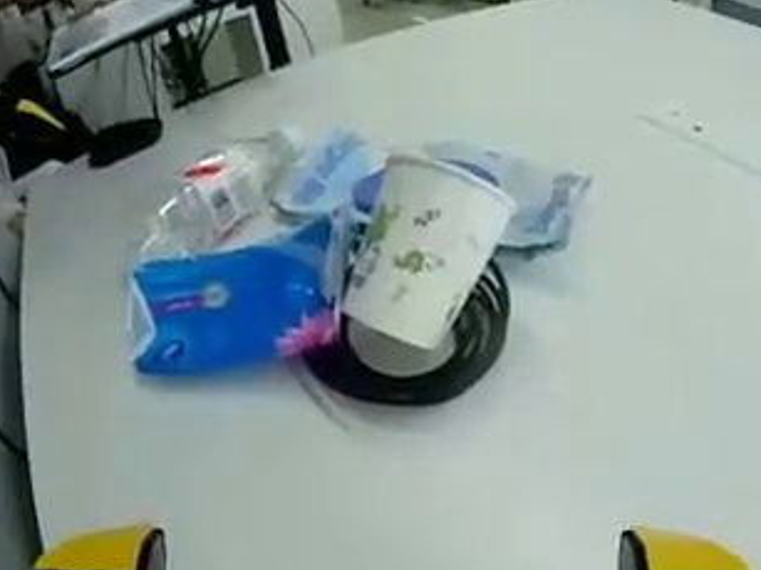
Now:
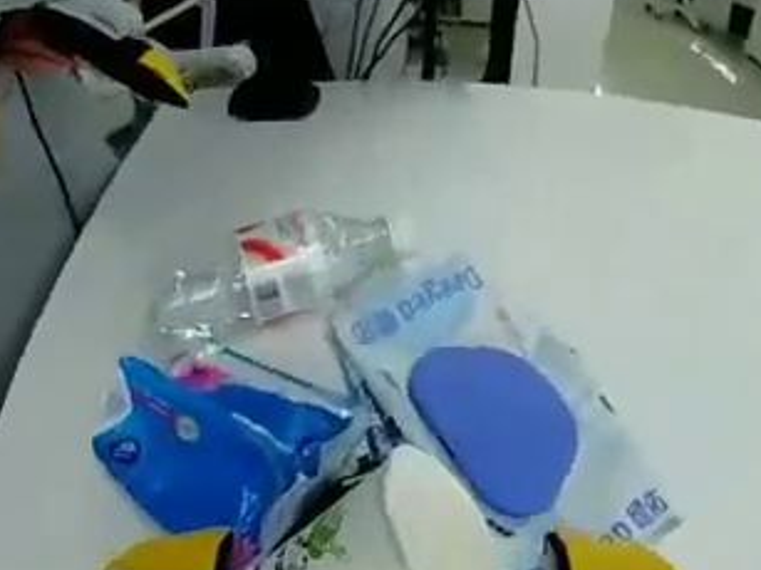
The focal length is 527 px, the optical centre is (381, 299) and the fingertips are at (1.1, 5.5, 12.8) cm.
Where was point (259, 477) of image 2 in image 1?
[294, 271]
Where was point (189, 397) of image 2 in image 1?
[209, 266]
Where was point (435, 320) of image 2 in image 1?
[347, 173]
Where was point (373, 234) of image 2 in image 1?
[273, 141]
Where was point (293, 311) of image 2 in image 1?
[241, 215]
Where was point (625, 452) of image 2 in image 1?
[527, 166]
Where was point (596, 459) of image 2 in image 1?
[510, 175]
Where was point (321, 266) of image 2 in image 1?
[250, 167]
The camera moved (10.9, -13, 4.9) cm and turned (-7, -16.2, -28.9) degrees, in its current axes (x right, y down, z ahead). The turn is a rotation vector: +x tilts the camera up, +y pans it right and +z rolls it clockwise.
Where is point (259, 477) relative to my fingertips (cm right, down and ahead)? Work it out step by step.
In image 1: (294, 271)
Lens distortion: small
With the camera's turn undone = (294, 271) rotated by (7, 16.2, 28.9) degrees = (479, 206)
Parallax in y = 206 - 477 = -271 px
Pixels from centre = 206 - 299 = -93 px
Depth = (focal length * move down - pixels from centre * move ahead) / parallax = (527 * (-13) - (-93) * 4.9) / (-271) = (-6851 - (-455.7)) / (-271) = -6395.3 / (-271) = 23.6 cm
Right of the camera ~ -5.8 cm
Down from the camera ~ 8.5 cm
Offset = (right, down, depth) - fingertips = (-5.8, 8.5, 23.6) - (1.1, 5.5, 12.8) = (-6.9, 3.0, 10.8) cm
Would closing now pinch that exact spot? no
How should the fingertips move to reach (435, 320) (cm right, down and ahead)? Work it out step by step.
In image 1: (347, 173)
Lens distortion: small
With the camera's turn undone = (347, 173) rotated by (7, 16.2, 28.9) degrees = (582, 136)
Parallax in y = 136 - 320 = -184 px
Pixels from centre = 136 - 299 = -163 px
Depth = (focal length * move down - pixels from centre * move ahead) / parallax = (527 * (-13) - (-163) * 4.9) / (-184) = (-6851 - (-798.7)) / (-184) = -6052.3 / (-184) = 32.9 cm
Right of the camera = (x - centre x) * depth / focal length = (435 - 381) * 32.9 / 527 = 3.4 cm
Down from the camera = (y - centre y) * depth / focal length = (320 - 299) * 32.9 / 527 = 1.3 cm
Offset = (right, down, depth) - fingertips = (3.4, 1.3, 32.9) - (1.1, 5.5, 12.8) = (2.3, -4.2, 20.1) cm
Would closing now pinch that exact spot? no
